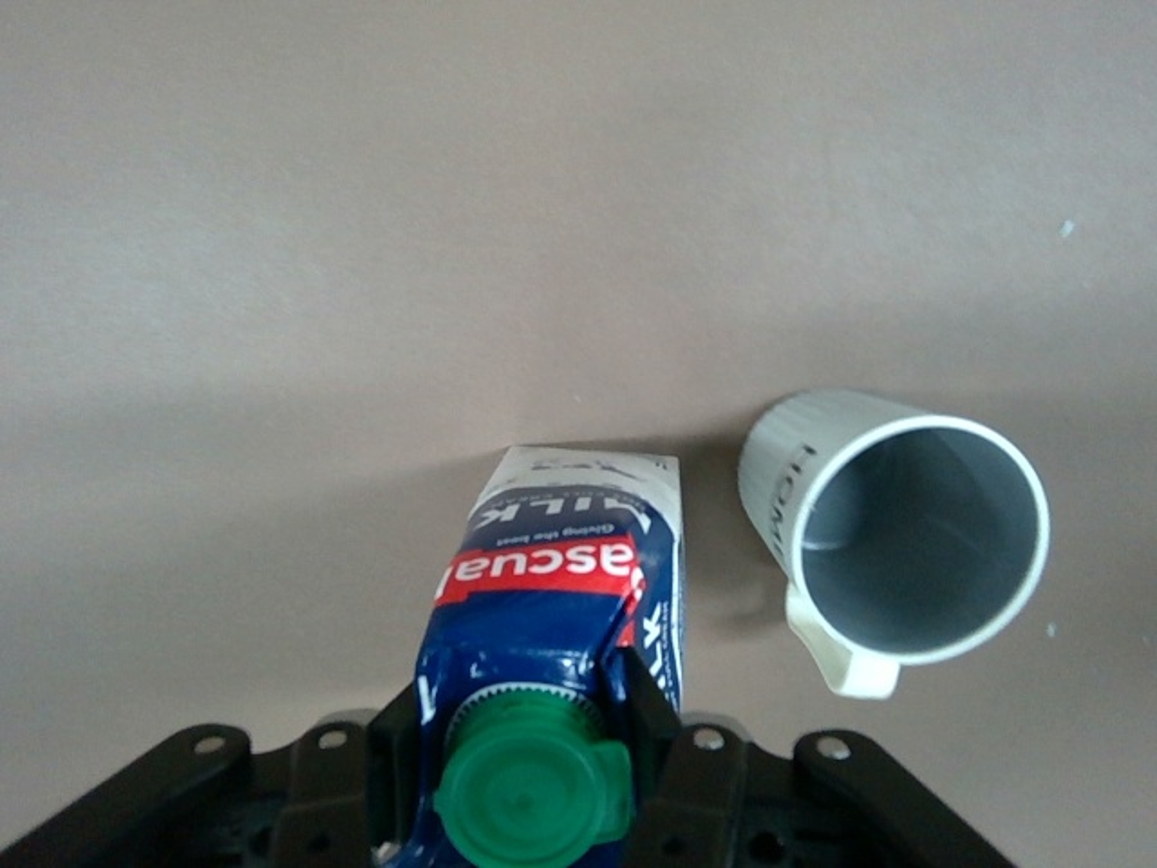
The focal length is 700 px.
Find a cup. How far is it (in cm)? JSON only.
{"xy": [913, 536], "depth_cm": 28.6}
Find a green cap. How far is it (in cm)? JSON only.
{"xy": [536, 796], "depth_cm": 12.0}
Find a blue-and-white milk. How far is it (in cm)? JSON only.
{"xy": [563, 597], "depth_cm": 14.1}
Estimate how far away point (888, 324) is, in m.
0.303
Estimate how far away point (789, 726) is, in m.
0.341
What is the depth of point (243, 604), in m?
0.329
